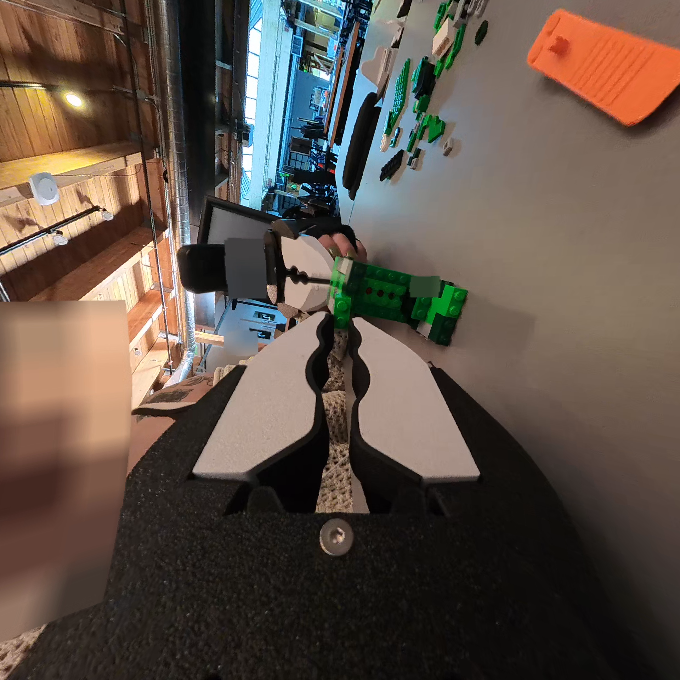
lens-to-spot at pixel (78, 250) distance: 12 ft
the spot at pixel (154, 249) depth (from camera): 15 ft
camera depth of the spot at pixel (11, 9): 8 ft
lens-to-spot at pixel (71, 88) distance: 10 ft
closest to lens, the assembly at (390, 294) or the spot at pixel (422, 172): the assembly at (390, 294)
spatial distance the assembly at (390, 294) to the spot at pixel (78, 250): 16 ft
